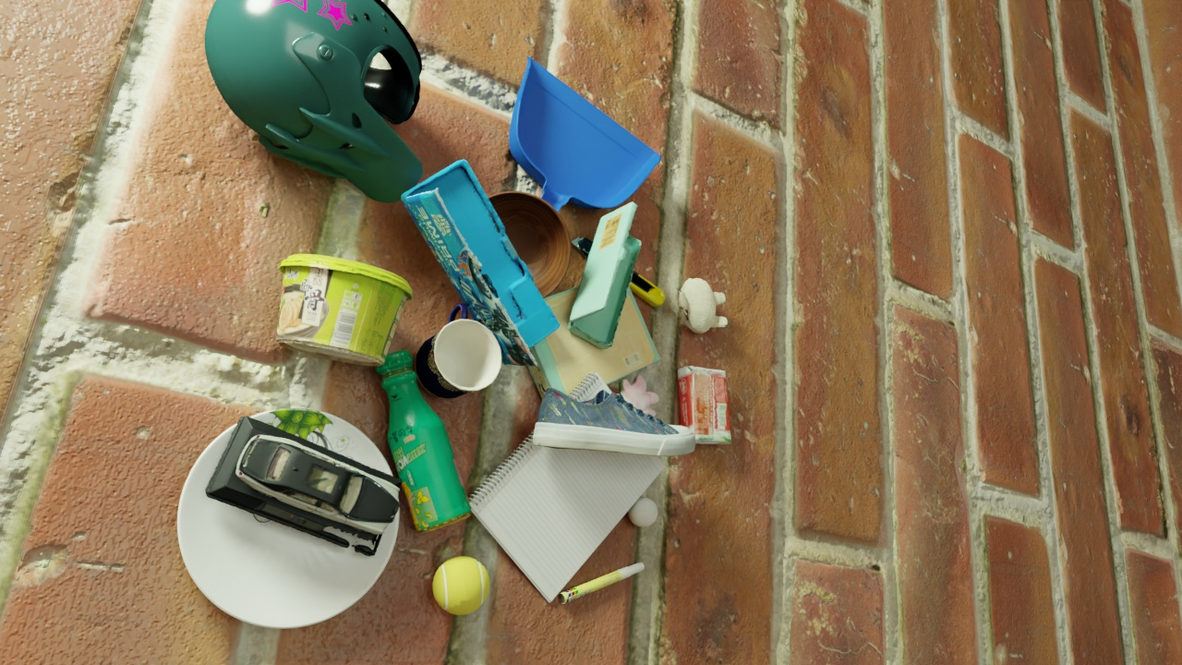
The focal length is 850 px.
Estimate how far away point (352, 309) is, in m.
0.894
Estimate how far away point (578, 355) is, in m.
1.150
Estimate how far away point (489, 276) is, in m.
0.962
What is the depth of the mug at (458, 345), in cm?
103.0
